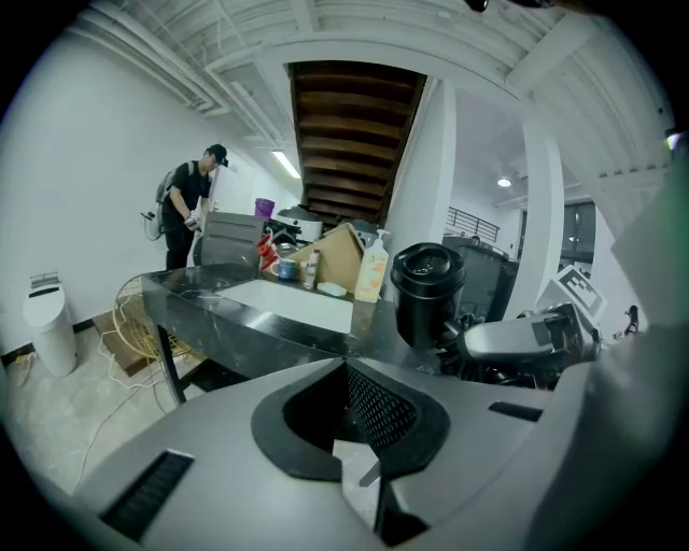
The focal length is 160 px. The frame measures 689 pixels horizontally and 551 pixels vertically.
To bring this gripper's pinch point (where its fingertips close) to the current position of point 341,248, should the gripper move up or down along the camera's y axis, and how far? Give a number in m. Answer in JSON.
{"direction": "up", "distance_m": 0.181}

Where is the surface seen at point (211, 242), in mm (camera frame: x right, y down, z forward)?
(-939, -239, 962)

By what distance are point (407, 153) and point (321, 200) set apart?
1.540 metres

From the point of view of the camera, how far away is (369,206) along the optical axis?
2.467m

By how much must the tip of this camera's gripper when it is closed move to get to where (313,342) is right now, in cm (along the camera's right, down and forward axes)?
(-6.9, 8.3, 20.5)

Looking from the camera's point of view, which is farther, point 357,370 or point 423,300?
point 423,300

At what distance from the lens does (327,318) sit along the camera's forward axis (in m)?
0.456

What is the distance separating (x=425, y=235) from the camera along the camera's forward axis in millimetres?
989

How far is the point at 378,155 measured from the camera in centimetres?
171.2

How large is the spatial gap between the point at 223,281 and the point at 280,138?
117.96 inches

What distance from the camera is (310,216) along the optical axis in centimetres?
170.4

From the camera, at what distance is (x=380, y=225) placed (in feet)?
8.868

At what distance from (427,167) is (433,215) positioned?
1.771ft

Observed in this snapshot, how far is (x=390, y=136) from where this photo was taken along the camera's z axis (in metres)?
1.449

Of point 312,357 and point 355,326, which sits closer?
point 312,357

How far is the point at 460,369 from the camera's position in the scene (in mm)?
115

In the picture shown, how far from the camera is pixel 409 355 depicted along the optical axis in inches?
13.16

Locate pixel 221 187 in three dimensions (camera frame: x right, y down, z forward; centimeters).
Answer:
(-205.4, -149.0, 215.6)

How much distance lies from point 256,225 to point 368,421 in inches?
42.26

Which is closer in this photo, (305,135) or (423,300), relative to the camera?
(423,300)

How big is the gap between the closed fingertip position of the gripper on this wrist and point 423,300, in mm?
74

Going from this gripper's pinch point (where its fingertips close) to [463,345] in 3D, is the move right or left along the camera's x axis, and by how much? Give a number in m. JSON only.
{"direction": "right", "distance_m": 0.081}

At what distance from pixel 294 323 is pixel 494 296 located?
1470mm

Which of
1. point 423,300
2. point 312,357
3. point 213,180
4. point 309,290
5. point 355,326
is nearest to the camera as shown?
point 423,300

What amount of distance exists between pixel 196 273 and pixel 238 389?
70.2 cm

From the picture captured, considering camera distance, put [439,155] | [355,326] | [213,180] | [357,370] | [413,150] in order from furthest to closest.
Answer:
1. [213,180]
2. [413,150]
3. [439,155]
4. [355,326]
5. [357,370]

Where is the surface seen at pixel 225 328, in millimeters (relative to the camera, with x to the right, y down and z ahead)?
(-266, 119, 311)
